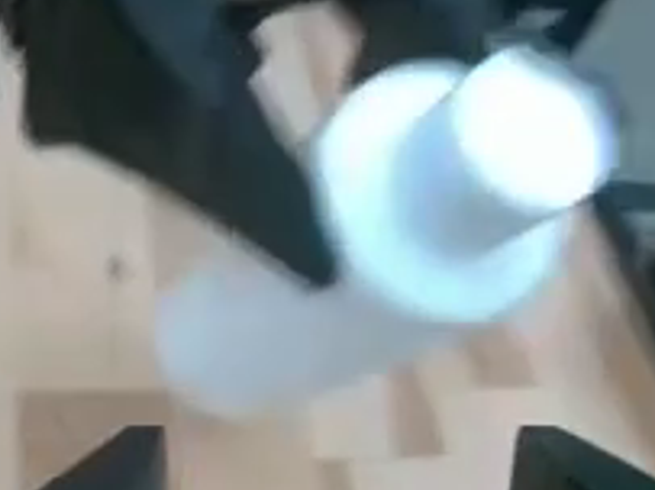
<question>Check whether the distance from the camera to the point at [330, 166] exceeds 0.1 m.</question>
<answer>yes</answer>
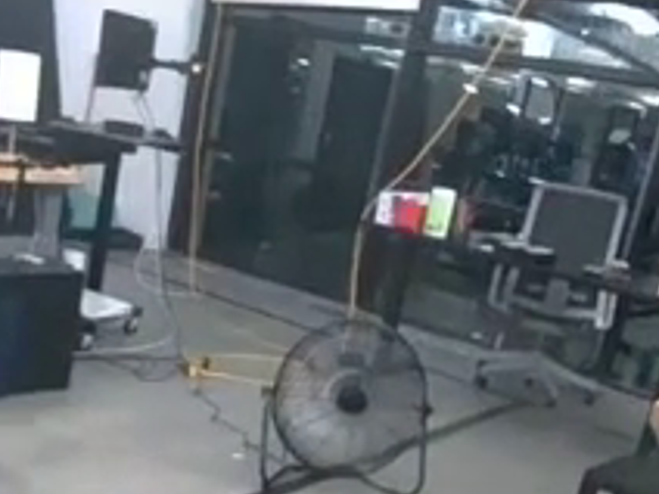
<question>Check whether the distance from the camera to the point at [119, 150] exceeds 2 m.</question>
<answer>yes</answer>
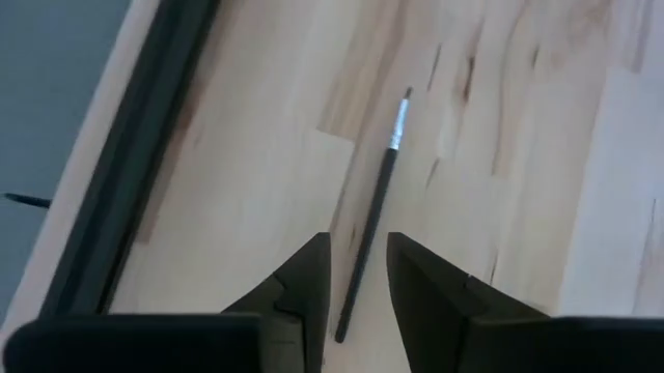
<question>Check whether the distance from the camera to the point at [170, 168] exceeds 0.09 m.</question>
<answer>yes</answer>
